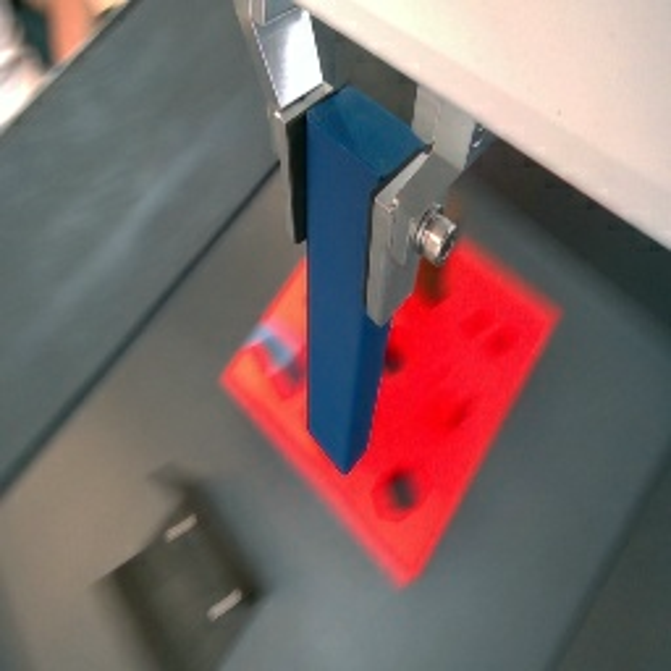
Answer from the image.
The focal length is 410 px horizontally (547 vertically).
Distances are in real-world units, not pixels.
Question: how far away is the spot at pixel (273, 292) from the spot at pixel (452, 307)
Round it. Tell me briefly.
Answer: Looks like 21 cm.

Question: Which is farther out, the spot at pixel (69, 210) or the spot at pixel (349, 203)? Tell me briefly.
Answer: The spot at pixel (69, 210) is the farther one.

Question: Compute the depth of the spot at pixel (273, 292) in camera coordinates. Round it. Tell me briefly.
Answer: Approximately 50 cm.

